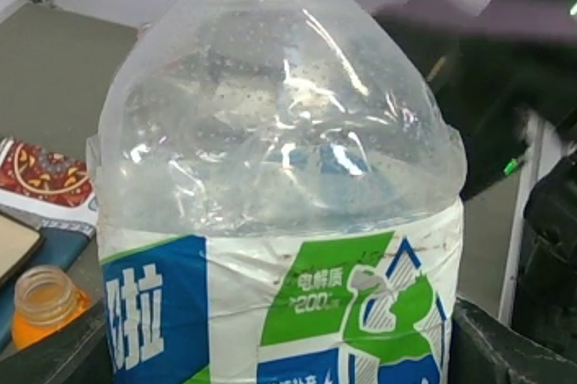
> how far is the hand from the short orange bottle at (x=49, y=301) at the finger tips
Roughly 336 mm.
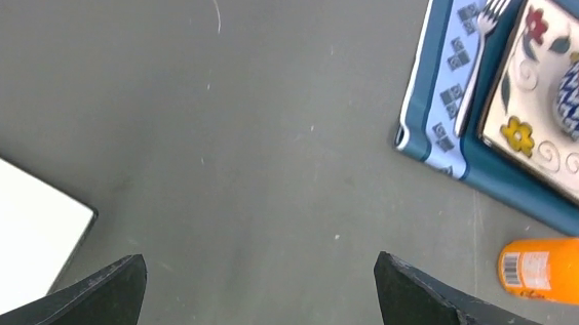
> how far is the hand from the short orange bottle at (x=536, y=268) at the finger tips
Roughly 359 mm.
